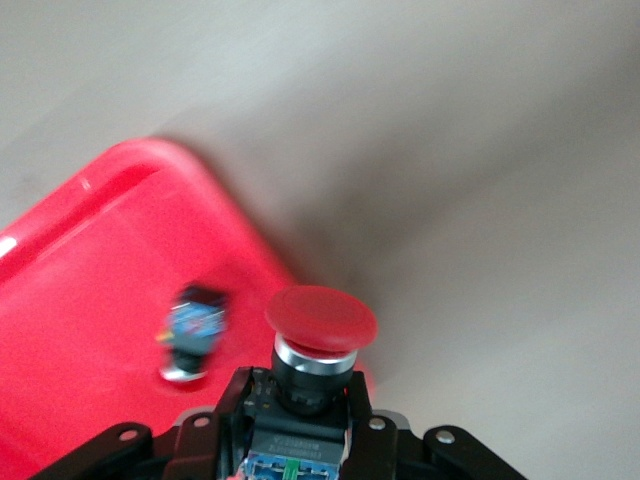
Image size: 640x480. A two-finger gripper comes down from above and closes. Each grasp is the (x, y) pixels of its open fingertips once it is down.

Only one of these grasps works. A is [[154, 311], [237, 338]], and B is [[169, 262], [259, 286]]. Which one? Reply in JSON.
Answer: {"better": "A", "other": "misses"}

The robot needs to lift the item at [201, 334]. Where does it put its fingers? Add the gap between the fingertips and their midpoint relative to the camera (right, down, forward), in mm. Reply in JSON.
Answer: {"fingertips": [[158, 316], [233, 337]], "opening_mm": 59, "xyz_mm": [-98, 64, 300]}

